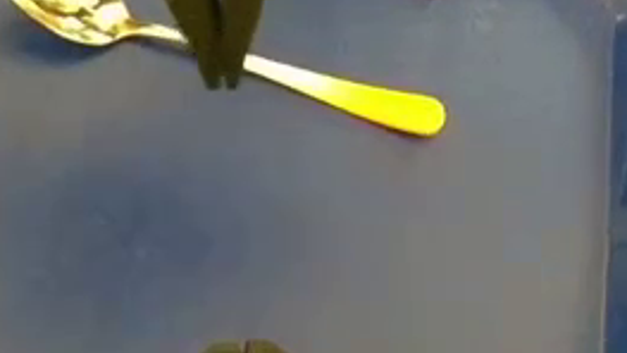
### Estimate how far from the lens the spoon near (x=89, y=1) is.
The depth is 263 millimetres.

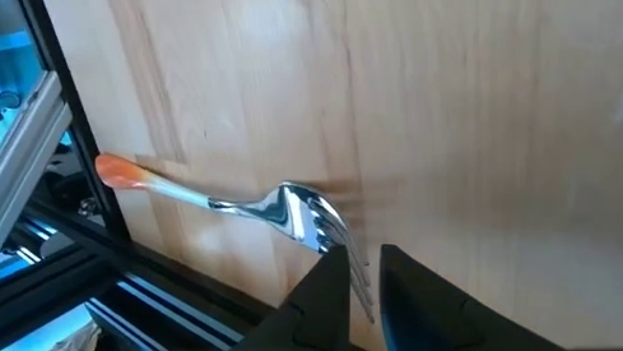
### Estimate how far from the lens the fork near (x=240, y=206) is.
The depth is 161 millimetres.

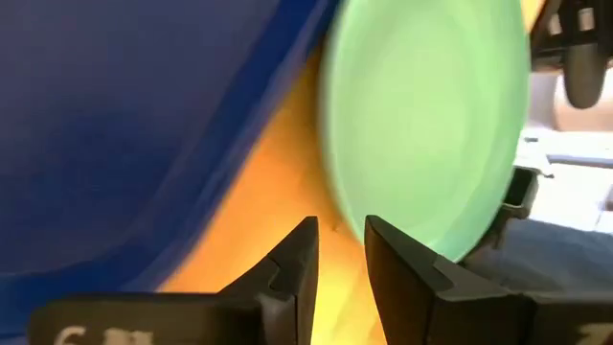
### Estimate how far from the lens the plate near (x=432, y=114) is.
The depth is 270 millimetres.

